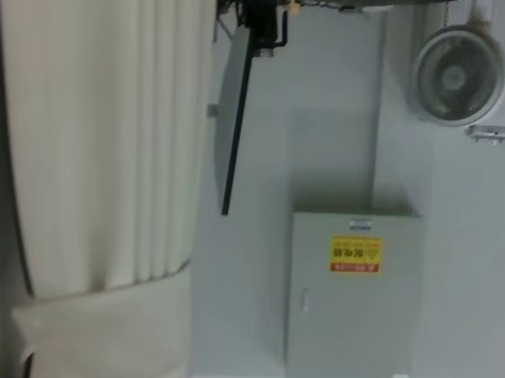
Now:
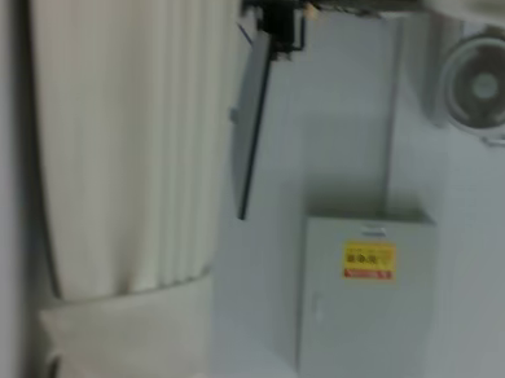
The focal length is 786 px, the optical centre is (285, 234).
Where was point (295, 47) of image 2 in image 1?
[278, 42]
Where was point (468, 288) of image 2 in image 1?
[454, 281]
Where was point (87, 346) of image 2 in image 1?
[62, 344]
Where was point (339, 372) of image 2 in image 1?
[328, 366]
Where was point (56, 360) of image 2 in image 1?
[29, 359]
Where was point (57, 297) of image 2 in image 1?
[30, 294]
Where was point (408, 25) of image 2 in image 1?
[391, 19]
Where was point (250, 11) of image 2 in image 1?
[231, 7]
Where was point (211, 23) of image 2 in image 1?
[183, 16]
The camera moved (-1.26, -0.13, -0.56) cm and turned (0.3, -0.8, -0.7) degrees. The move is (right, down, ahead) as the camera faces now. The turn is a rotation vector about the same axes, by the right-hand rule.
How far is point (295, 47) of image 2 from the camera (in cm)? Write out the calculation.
Same point in image 1: (278, 42)
Lens distortion: small
Without the rotation = (278, 42) rotated by (-0.3, 0.8, 0.7) degrees = (291, 46)
Shift in x = 291 - 295 = -4 px, too small to triangulate
Estimated depth ~ 208.9 cm
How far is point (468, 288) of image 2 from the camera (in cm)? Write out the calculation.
Same point in image 1: (454, 281)
Lens distortion: small
Without the rotation = (454, 281) rotated by (-0.3, 0.8, 0.7) degrees = (465, 287)
Shift in x = 465 - 468 = -3 px, too small to triangulate
Estimated depth ~ 314.8 cm
